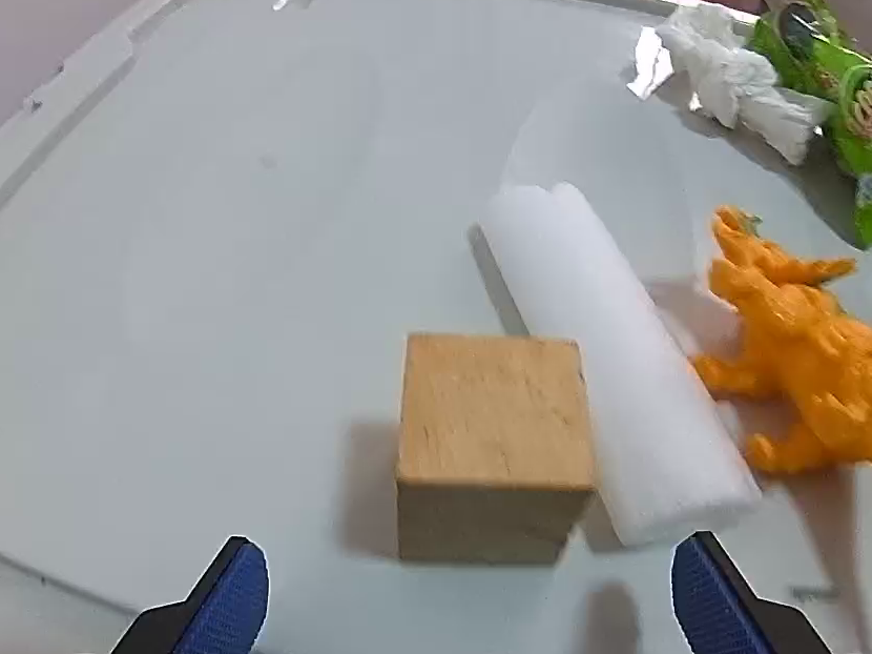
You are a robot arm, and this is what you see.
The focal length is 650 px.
I need the width of the wooden block located at <495, 424>. Use millimeters.
Answer: I'd estimate 35 millimeters.
Find the distance between the orange toy dinosaur located at <850, 381> and the camera. Use millimeters.
Answer: It's about 133 millimeters away.
I'd like the distance from the camera to the wooden block located at <495, 424>. Use millimeters.
Answer: Around 117 millimeters.
